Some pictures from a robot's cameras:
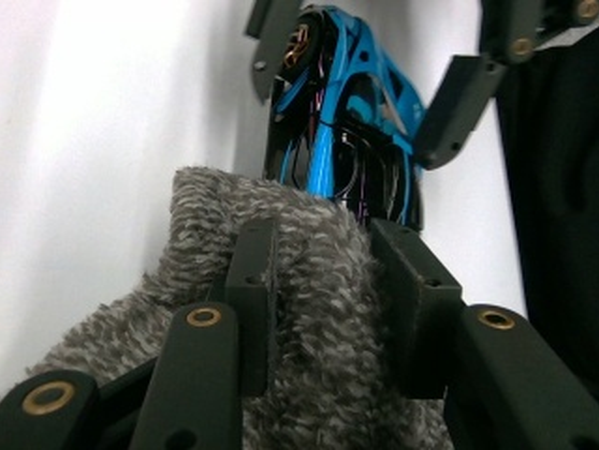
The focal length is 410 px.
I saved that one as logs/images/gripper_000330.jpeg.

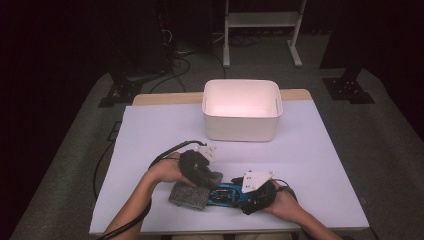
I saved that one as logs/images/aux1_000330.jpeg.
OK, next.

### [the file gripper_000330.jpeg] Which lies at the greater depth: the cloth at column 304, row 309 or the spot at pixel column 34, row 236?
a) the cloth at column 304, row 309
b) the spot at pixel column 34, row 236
b

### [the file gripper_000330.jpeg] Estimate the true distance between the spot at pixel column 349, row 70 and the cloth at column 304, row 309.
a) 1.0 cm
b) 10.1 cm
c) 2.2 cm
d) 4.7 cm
b

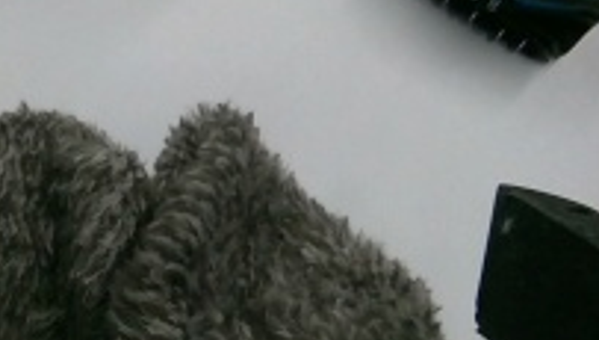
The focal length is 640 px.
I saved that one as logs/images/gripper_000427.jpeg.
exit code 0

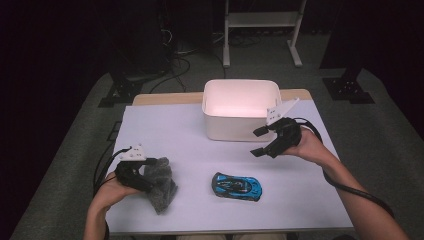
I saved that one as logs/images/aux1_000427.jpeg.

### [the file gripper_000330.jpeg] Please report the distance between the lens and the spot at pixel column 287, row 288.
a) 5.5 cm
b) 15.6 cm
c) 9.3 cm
c

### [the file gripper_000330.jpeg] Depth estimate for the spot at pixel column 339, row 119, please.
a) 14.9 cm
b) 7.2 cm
a

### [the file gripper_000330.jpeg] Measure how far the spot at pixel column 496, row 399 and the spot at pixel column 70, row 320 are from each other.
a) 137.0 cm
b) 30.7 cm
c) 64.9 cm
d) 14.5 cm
d

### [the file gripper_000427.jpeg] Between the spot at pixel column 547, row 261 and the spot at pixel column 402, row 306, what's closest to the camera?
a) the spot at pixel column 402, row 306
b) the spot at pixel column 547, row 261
b

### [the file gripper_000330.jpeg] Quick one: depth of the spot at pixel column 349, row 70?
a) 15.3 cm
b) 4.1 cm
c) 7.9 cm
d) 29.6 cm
a

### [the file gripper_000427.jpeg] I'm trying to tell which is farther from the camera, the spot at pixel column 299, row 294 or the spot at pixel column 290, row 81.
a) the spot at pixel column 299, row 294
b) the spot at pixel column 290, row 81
b

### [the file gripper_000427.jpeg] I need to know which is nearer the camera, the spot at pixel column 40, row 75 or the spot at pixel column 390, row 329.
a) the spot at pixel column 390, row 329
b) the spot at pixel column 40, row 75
a

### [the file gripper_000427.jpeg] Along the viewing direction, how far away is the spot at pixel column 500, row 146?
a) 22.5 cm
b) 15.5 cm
a

